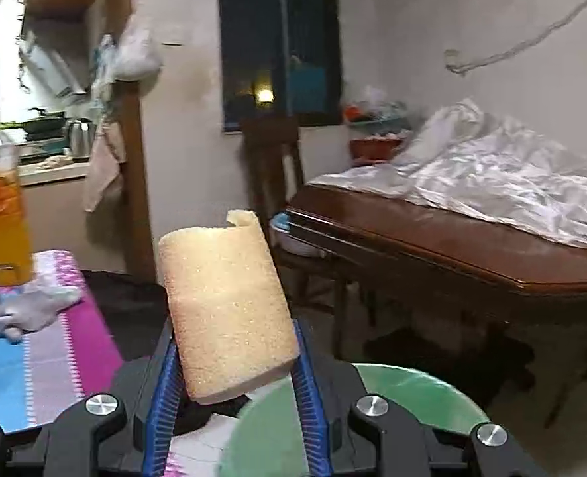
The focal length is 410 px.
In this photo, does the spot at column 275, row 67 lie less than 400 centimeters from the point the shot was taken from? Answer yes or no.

Yes.

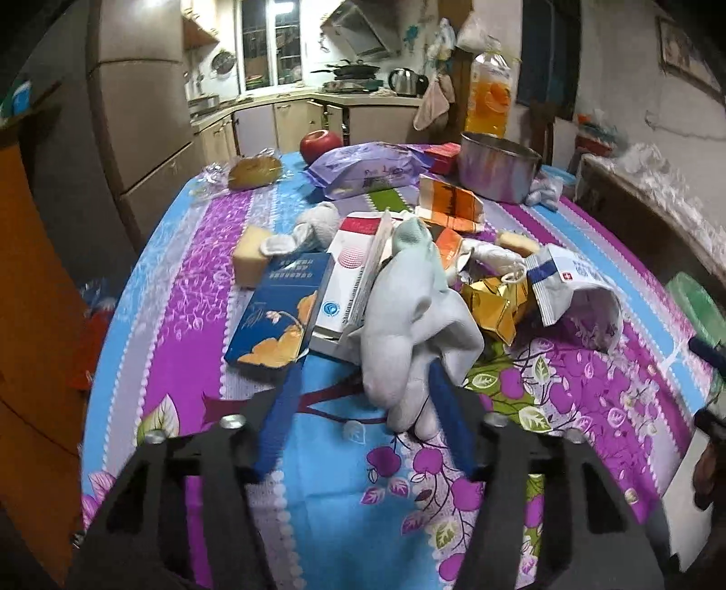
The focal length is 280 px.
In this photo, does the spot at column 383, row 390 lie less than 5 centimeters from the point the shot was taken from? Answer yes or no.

No.

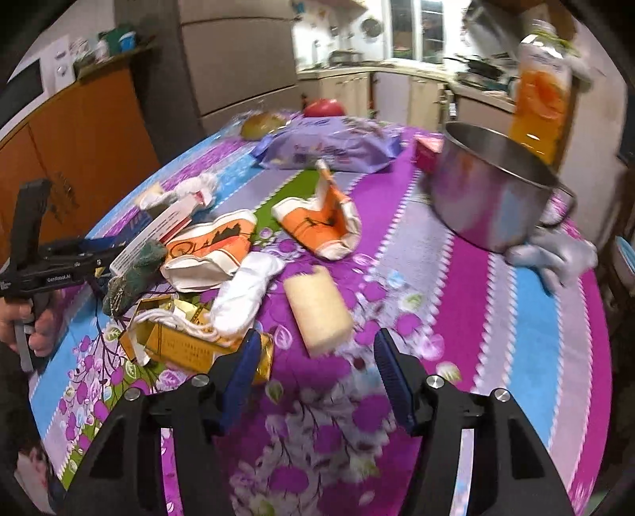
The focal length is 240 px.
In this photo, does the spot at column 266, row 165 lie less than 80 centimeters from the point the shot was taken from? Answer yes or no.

Yes.

